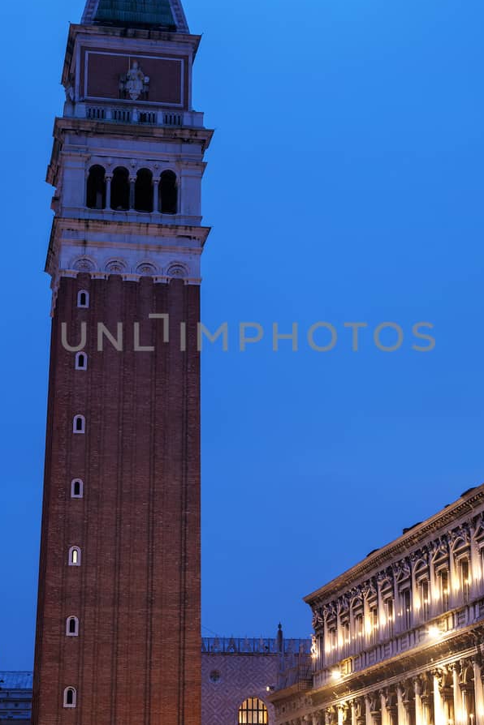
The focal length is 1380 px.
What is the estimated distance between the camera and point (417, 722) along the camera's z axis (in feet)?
197

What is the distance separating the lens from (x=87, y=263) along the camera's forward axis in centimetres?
7317

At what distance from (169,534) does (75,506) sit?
490cm

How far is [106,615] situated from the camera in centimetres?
6799

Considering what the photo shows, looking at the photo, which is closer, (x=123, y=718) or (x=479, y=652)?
(x=479, y=652)

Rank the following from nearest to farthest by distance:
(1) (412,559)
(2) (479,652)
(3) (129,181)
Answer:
(2) (479,652) < (1) (412,559) < (3) (129,181)

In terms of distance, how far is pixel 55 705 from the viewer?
216ft

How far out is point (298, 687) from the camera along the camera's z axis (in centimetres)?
7898

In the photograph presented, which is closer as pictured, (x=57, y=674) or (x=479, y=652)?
(x=479, y=652)

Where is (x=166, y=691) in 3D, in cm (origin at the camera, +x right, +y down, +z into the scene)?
(-368, 1595, 6725)

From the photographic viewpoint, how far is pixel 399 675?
62528 millimetres

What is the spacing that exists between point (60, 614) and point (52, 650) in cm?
179

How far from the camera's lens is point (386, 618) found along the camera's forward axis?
66081 mm

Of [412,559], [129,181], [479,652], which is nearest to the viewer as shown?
[479,652]

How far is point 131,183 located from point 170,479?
53.7ft

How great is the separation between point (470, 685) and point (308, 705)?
79.7ft

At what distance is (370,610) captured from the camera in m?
68.8

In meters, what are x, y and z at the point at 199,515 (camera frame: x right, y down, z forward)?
(-2.17, 7.78, 70.44)

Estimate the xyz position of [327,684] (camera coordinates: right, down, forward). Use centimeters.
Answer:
(453, 1702, 7338)

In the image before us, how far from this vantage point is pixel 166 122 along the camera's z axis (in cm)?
7655

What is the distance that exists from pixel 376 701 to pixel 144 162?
30791mm

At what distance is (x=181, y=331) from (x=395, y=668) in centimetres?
2116
